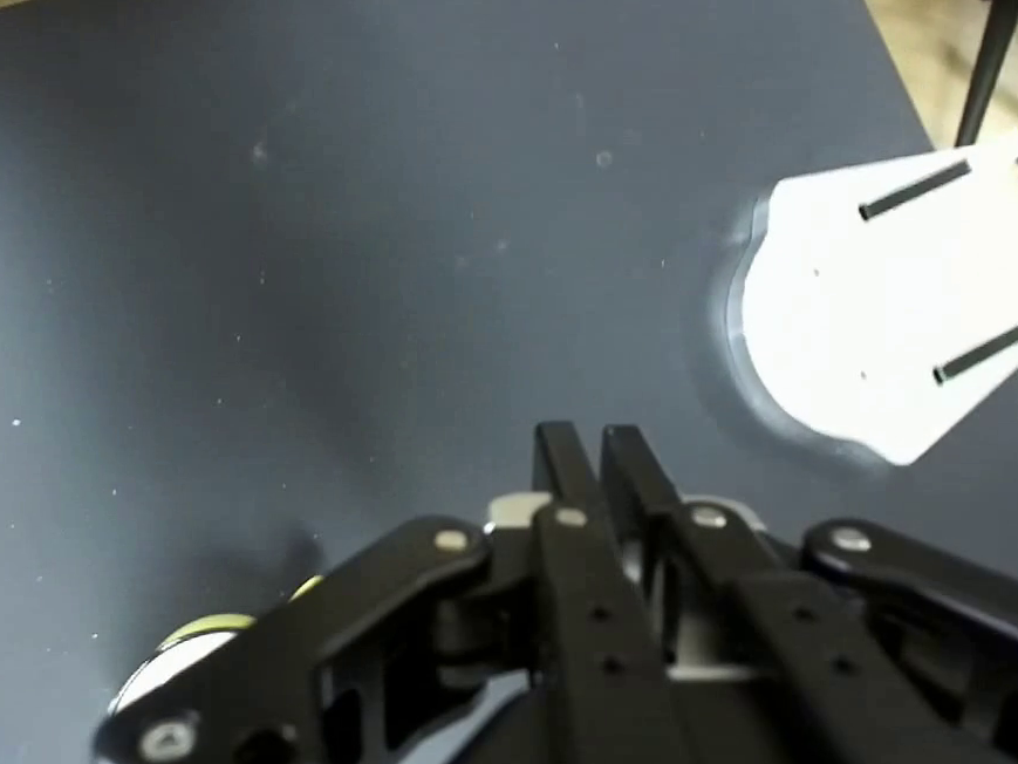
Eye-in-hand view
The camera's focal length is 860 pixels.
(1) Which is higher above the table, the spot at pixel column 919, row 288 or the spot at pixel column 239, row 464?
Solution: The spot at pixel column 919, row 288
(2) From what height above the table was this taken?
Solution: 474 mm
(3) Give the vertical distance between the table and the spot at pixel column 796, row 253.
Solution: 26 mm
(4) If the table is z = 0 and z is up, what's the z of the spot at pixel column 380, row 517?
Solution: 0 mm
